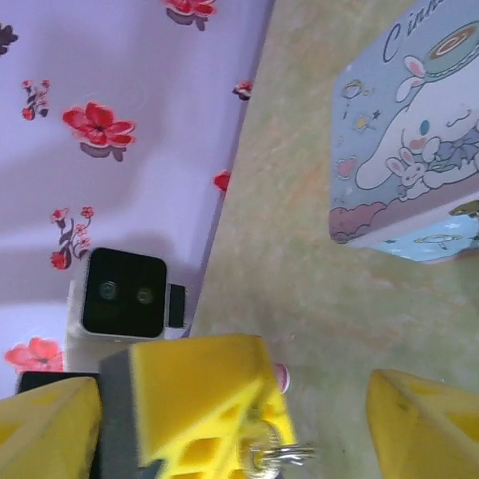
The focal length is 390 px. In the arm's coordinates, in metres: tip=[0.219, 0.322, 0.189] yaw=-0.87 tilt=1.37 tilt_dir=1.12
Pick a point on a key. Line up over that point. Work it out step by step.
Key: pixel (275, 456)
Where the gripper would land: right of the picture
Gap right in the picture ≈ -0.021 m
Gap up in the picture ≈ -0.009 m
Picture right, in the arm's axes = (cos(yaw), sin(yaw)) = (cos(-0.87), sin(-0.87)) = (0.645, -0.764)
Picture up, in the arm's axes = (-sin(yaw), cos(yaw)) = (0.764, 0.645)
Move = gap right * picture right + gap up * picture up = -0.021 * (0.645, -0.764) + (-0.009) * (0.764, 0.645) = (-0.020, 0.010) m
Target = tip + move = (0.219, 0.322) + (-0.020, 0.010) = (0.199, 0.332) m
Distance to move = sqrt((-0.020)^2 + 0.010^2) = 0.022 m
Lined up before moving (within 0.02 m)? 0.022 >= 0.02, so no
